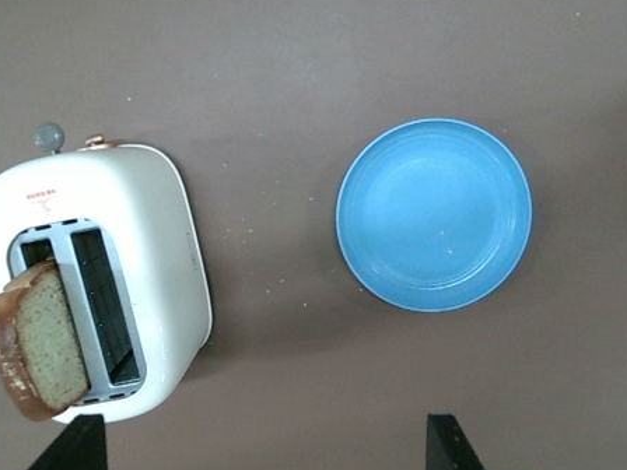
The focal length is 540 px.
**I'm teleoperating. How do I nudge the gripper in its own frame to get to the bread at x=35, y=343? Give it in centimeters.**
left: 17.9, then down: 4.4, then forward: 21.3

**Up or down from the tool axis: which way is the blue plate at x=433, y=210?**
up

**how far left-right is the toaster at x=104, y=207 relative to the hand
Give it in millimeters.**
left: 142

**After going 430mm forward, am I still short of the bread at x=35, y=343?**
no

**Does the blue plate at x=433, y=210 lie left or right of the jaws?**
right

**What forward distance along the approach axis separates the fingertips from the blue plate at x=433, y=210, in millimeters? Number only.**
408

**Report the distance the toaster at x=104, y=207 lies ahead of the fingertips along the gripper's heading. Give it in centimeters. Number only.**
25.6

